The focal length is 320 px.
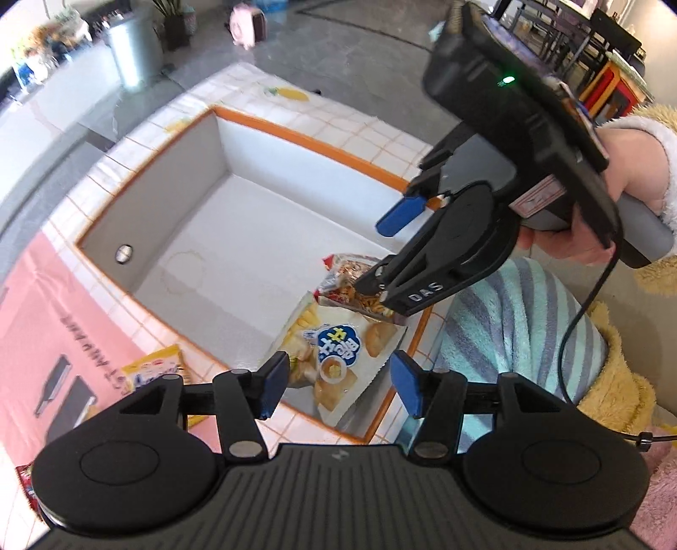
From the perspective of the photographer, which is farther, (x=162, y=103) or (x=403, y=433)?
(x=162, y=103)

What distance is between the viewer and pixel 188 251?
327 mm

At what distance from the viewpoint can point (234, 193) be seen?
14.39 inches

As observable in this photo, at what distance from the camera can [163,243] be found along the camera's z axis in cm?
32.2

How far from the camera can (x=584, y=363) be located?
23.1 cm

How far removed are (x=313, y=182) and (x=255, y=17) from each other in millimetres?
1543

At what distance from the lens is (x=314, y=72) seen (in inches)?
48.77

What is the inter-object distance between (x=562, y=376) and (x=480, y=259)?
19.7 cm

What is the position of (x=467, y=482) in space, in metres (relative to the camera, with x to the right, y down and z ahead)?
(0.024, 0.038, 0.048)

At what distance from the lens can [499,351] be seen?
0.263m

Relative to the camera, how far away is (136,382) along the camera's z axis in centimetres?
25.8

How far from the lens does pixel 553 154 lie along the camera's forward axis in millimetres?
77

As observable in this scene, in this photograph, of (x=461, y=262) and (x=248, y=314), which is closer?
(x=461, y=262)

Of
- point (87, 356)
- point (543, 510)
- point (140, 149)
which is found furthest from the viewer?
point (140, 149)

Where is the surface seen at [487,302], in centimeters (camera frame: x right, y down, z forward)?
(14.6, 2.0, 28.8)

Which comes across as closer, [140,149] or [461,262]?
[461,262]

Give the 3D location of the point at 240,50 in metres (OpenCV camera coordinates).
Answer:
(-0.539, -1.265, 1.312)

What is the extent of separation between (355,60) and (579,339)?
1.628 metres

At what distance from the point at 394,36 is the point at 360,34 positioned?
0.235 meters

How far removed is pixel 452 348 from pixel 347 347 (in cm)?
11.7

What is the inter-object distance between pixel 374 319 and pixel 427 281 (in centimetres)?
9.7

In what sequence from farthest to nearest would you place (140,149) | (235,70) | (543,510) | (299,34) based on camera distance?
(299,34)
(235,70)
(140,149)
(543,510)

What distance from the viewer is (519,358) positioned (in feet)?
0.802
